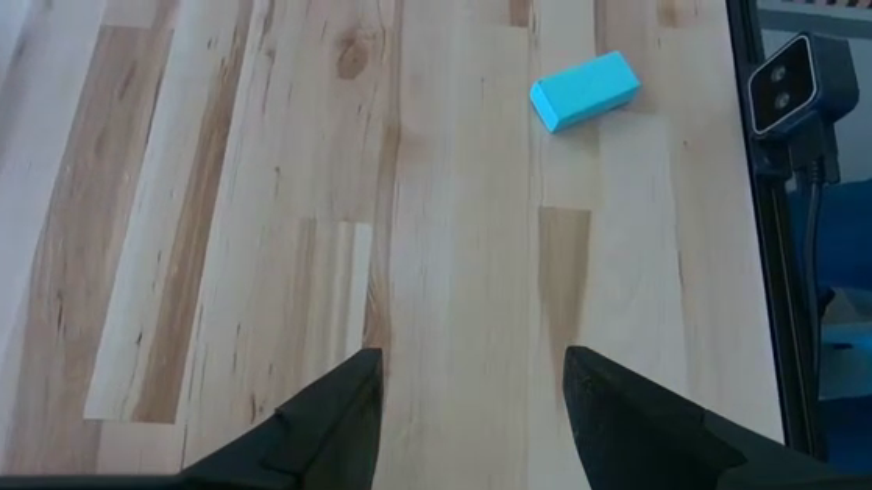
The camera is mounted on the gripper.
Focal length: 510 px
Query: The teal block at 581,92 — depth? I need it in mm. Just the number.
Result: 302
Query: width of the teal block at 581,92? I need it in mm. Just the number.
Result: 31
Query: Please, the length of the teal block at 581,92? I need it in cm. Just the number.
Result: 6.4
